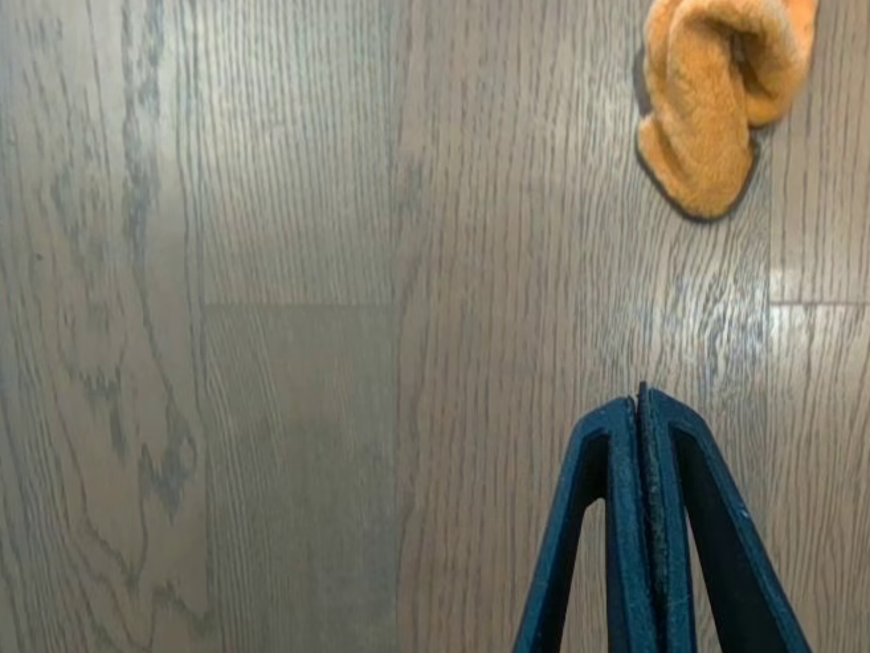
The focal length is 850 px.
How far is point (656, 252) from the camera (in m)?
0.57
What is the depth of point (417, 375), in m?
0.58
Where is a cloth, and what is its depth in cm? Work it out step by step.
Pixel: (727, 40)
Endpoints: (647, 91), (792, 100)
Size in pixels = √((792 − 647)² + (100 − 91)²) = 145 px
Real size ≈ 9.3 cm
Depth = focal length × real size / size in pixels = 850 × 9.3 / 145 = 54.5 cm
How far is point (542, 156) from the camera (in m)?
0.57
